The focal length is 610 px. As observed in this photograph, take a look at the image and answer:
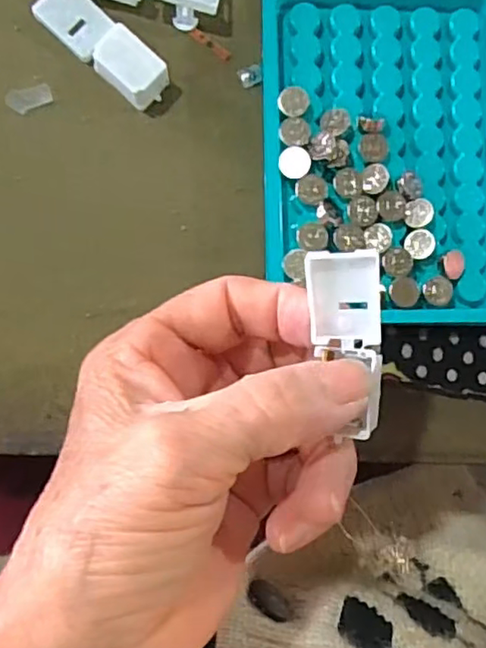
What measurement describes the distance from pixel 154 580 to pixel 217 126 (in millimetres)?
175

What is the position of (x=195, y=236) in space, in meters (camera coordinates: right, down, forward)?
(-0.019, -0.034, 0.245)

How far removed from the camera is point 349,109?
236 mm

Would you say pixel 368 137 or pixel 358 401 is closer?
pixel 358 401

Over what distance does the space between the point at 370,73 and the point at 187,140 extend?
2.98 inches

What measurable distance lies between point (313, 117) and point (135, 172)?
73 mm

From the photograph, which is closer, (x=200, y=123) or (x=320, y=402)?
(x=320, y=402)

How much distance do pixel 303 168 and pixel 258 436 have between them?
118 millimetres

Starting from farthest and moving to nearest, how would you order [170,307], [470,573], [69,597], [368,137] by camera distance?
1. [470,573]
2. [368,137]
3. [170,307]
4. [69,597]

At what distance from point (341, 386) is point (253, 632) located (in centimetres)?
13.0

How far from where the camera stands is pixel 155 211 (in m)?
0.25

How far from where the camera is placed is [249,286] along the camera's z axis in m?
0.18

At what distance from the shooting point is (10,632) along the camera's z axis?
151 mm

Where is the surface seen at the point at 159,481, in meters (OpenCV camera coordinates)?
(-0.019, 0.037, 0.140)

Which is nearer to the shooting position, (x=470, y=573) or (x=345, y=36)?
(x=345, y=36)

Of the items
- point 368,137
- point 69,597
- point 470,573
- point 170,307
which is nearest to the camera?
point 69,597

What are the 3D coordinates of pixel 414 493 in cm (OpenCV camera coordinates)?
(9.8, 9.7, 33.6)

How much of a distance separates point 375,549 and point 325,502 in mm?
172

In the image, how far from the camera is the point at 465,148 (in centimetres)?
24.0

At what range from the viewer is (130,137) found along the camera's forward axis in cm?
24.9

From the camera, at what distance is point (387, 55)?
242 millimetres

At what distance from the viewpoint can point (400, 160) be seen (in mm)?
237

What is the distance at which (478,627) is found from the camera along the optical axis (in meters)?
0.27
